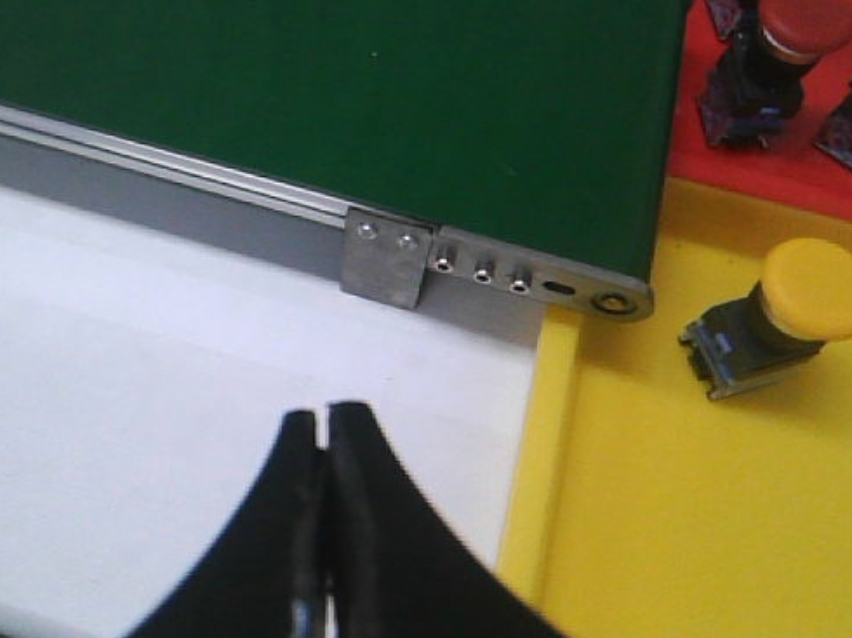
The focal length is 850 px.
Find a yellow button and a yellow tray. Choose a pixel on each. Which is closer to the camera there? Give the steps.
Yellow button: pixel (818, 287), depth ≈ 29.4 cm
Yellow tray: pixel (694, 534), depth ≈ 32.7 cm
Compare the depths: 29.4 < 32.7
Answer: yellow button
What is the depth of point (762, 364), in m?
0.321
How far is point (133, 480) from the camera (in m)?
0.333
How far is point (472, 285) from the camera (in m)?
0.377
